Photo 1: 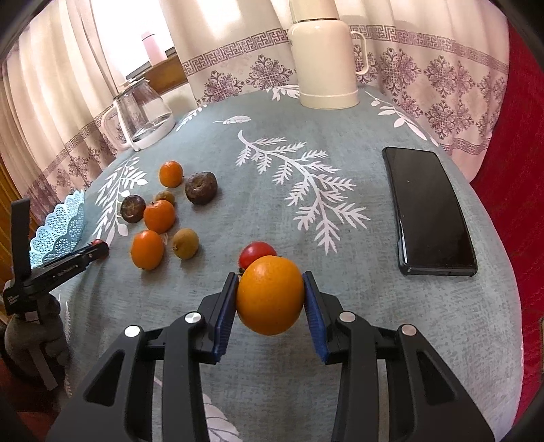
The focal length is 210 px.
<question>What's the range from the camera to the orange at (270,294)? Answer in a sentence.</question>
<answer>In camera coordinates, the orange at (270,294) has a depth of 9.5 cm.</answer>
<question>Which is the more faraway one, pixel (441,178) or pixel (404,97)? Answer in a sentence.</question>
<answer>When pixel (441,178) and pixel (404,97) are compared by camera distance, the farther is pixel (404,97).</answer>
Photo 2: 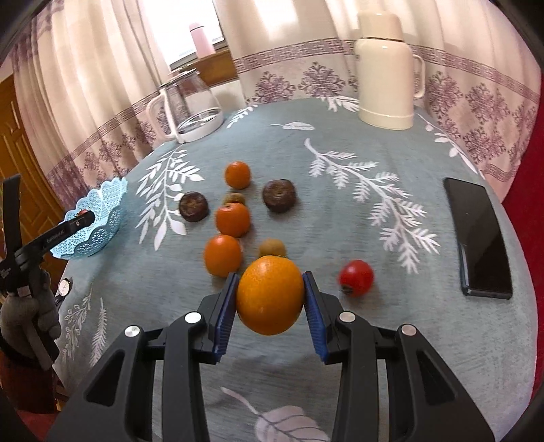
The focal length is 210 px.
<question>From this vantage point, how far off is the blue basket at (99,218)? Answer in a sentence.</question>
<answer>The distance between the lens and the blue basket at (99,218) is 34.7 cm.</answer>
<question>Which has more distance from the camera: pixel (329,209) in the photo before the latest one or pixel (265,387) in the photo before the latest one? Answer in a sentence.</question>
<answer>Of the pair pixel (265,387) in the photo before the latest one and pixel (329,209) in the photo before the latest one, the one farther out is pixel (329,209) in the photo before the latest one.</answer>
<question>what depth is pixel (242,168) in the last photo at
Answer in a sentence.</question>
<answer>The depth at pixel (242,168) in the last photo is 27.4 cm.</answer>
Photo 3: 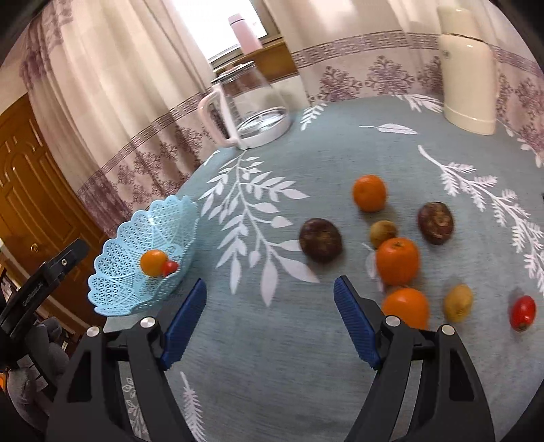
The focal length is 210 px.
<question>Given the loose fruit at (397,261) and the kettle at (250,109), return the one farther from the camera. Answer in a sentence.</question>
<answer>Out of the loose fruit at (397,261) and the kettle at (250,109), the one further from the camera is the kettle.</answer>
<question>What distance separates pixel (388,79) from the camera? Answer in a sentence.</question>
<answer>Relative to the camera, pixel (388,79) sits at a depth of 39.9 cm.</answer>
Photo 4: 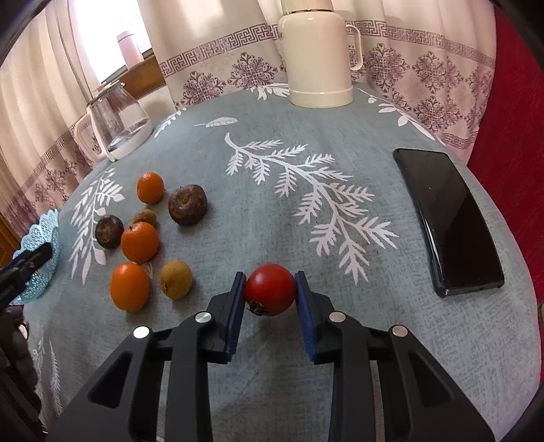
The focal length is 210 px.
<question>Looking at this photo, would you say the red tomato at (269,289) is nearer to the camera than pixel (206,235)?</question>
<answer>Yes</answer>
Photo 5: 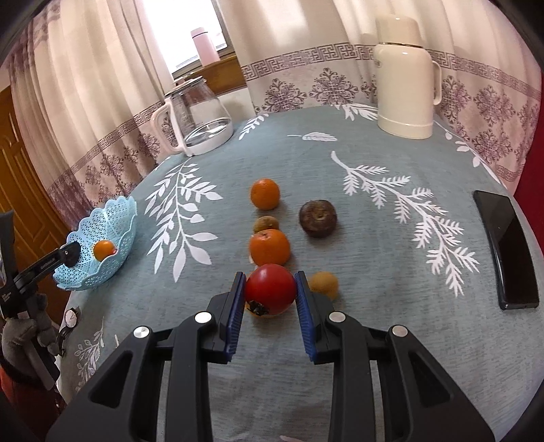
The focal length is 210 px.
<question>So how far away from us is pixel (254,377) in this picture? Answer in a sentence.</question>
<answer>From the lens, pixel (254,377) is about 12.9 cm away.</answer>
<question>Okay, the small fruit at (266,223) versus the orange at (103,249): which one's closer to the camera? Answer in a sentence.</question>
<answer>Comparing the small fruit at (266,223) and the orange at (103,249), the smaller distance from the camera belongs to the small fruit.</answer>
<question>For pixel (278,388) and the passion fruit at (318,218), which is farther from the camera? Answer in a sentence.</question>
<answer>When pixel (278,388) and the passion fruit at (318,218) are compared by camera distance, the farther is the passion fruit at (318,218).</answer>
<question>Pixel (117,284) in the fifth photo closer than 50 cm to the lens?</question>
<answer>Yes</answer>
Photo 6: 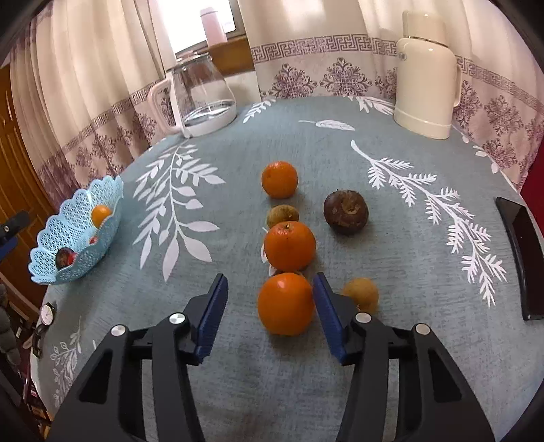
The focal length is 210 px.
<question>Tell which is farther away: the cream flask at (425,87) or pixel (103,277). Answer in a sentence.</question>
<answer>For the cream flask at (425,87) versus pixel (103,277), the deeper object is the cream flask at (425,87).</answer>
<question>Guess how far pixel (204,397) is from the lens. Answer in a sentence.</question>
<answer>Pixel (204,397) sits 9.8 cm from the camera.</answer>
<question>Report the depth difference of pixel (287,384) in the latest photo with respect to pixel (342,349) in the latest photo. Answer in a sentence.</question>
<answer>Along the optical axis, pixel (287,384) in the latest photo lies beyond pixel (342,349) in the latest photo by 3.9 cm.</answer>
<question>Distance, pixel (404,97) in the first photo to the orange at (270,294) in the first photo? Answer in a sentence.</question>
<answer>The distance separating pixel (404,97) in the first photo and the orange at (270,294) in the first photo is roughly 77.0 cm.</answer>
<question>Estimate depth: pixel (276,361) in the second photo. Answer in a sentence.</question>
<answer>Seen from the camera, pixel (276,361) in the second photo lies at a depth of 13.0 cm.</answer>
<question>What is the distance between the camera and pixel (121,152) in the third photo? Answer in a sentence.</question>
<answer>The depth of pixel (121,152) in the third photo is 81.8 cm.</answer>
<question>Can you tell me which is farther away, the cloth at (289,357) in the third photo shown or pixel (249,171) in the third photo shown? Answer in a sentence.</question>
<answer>In terms of distance to the camera, between the cloth at (289,357) in the third photo shown and pixel (249,171) in the third photo shown the larger belongs to pixel (249,171) in the third photo shown.</answer>
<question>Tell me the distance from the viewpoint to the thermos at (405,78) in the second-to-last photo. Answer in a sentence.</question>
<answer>The thermos at (405,78) in the second-to-last photo sits 23.6 cm from the camera.</answer>
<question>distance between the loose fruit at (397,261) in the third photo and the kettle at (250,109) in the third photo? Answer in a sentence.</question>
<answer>The loose fruit at (397,261) in the third photo and the kettle at (250,109) in the third photo sit about 43.3 cm from each other.</answer>
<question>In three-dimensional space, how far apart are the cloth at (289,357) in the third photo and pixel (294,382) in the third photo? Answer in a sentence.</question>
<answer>Between the cloth at (289,357) in the third photo and pixel (294,382) in the third photo, the distance is 2.2 cm.</answer>
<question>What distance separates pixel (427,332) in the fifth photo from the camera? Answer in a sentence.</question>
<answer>The depth at pixel (427,332) in the fifth photo is 11.3 cm.</answer>
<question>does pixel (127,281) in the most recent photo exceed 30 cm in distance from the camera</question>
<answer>No</answer>
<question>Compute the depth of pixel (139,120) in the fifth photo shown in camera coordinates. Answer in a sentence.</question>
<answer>The distance from the camera to pixel (139,120) in the fifth photo shown comes out to 61.7 cm.</answer>
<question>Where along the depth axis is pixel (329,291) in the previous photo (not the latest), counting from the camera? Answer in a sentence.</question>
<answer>The depth of pixel (329,291) in the previous photo (not the latest) is 15.3 cm.</answer>
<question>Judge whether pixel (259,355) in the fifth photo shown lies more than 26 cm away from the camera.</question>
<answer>No</answer>
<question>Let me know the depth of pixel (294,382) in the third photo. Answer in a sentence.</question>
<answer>Pixel (294,382) in the third photo sits 12.4 cm from the camera.</answer>
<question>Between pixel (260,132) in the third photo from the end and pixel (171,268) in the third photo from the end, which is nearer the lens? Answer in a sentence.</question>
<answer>In the depth comparison of pixel (171,268) in the third photo from the end and pixel (260,132) in the third photo from the end, the closer one is pixel (171,268) in the third photo from the end.</answer>
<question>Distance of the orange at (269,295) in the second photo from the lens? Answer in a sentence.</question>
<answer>Looking through the camera, the orange at (269,295) in the second photo is about 9.4 cm away.</answer>
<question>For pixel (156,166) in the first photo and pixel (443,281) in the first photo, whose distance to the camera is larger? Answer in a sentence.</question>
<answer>Between pixel (443,281) in the first photo and pixel (156,166) in the first photo, the one that lies farther from the camera is pixel (156,166) in the first photo.</answer>
